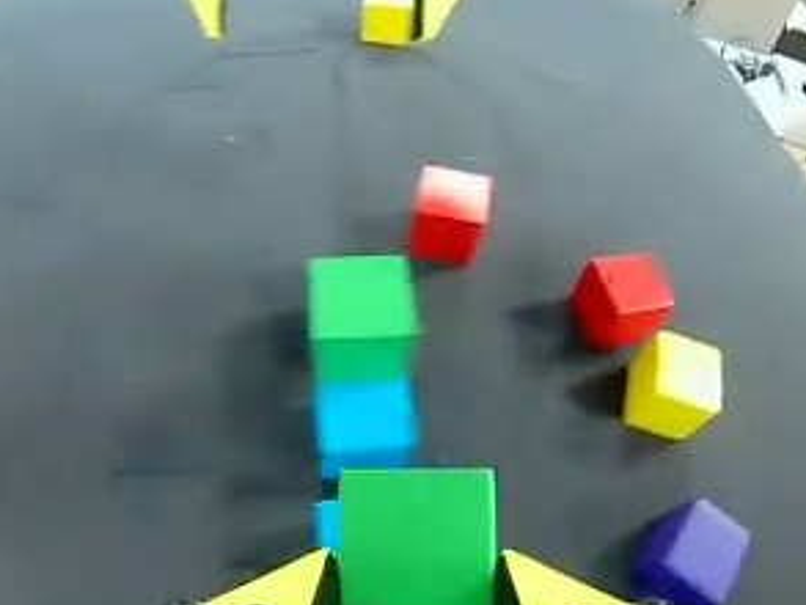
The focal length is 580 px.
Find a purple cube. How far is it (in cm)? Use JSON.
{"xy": [691, 554], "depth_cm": 17.6}
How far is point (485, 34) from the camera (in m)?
0.381
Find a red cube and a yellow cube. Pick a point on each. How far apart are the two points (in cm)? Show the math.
Red cube: at (623, 298), depth ~ 22.9 cm
Yellow cube: at (678, 369), depth ~ 21.4 cm
Difference in the image plane ~ 3.5 cm
Depth difference = 22.9 - 21.4 = 1.5 cm
Distance = sqrt(difference in the image plane**2 + depth difference**2) = sqrt(3.5**2 + 1.5**2) = 3.8 cm
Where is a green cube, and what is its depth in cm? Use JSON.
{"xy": [422, 526], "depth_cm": 10.3}
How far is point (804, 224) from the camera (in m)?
0.329
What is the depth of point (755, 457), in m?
0.233
